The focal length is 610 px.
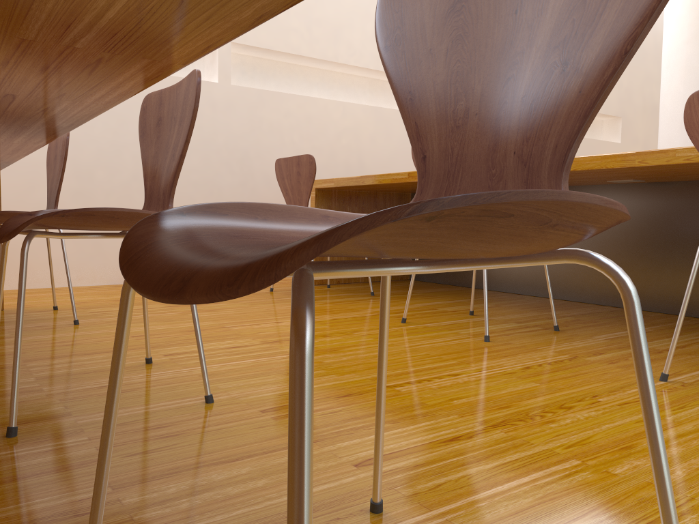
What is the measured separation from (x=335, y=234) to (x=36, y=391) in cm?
126

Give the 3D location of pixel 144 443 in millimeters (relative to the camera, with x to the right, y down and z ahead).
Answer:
(-346, 306, 1021)

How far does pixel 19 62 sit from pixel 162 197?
63 centimetres

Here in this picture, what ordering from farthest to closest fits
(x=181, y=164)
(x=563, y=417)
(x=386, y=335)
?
1. (x=181, y=164)
2. (x=563, y=417)
3. (x=386, y=335)

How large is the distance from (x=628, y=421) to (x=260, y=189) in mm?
3060

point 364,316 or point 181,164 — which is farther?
point 364,316

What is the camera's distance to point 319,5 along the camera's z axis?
4.07m

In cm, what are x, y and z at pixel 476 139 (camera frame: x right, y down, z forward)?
(12, -12, 58)

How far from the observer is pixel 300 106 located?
4.04m

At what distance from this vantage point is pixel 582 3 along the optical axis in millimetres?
505

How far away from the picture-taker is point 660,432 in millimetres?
457

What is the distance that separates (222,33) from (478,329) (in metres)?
1.71

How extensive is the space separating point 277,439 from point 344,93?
379cm

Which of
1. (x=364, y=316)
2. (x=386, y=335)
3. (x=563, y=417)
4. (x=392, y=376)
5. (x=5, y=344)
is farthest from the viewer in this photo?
(x=364, y=316)

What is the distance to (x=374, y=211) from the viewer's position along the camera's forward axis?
146 inches

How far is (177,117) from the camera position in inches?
52.2

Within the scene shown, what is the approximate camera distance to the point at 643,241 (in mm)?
2640

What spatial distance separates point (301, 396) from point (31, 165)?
10.9 ft

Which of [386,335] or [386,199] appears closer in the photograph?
[386,335]

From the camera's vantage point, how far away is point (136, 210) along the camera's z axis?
1.16 metres

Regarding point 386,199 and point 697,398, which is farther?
point 386,199

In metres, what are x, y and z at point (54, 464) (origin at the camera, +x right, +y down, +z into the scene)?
(-0.45, 0.31, 0.93)

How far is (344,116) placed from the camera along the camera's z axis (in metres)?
4.24
